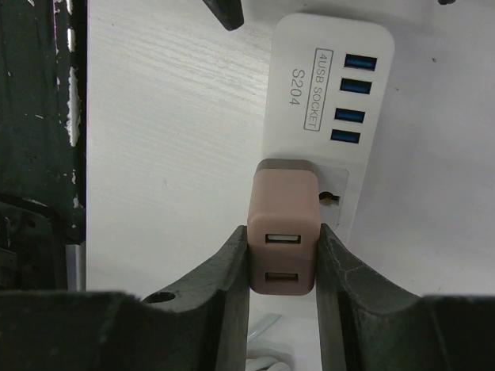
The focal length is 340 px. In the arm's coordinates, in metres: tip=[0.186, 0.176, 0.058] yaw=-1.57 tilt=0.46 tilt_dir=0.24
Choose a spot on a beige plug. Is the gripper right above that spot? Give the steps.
Beige plug: pixel (284, 212)
Where the gripper would land: (282, 229)
Error right in the image: about 0.003 m
Error up in the image: about 0.021 m
Image right, in the arm's axes = (cos(yaw), sin(yaw)) = (cos(-1.57), sin(-1.57)) = (0.001, -1.000)
Image up, in the arm's axes = (-sin(yaw), cos(yaw)) = (1.000, 0.001)
Move = error right * image right + error up * image up = 0.003 * (0.001, -1.000) + 0.021 * (1.000, 0.001) = (0.021, -0.003) m
Target = tip + move = (0.186, 0.176) + (0.021, -0.003) = (0.207, 0.173) m
Length of the move = sqrt(0.021^2 + (-0.003)^2) = 0.021 m
Lined up (within 0.02 m)? 0.021 >= 0.02, so no
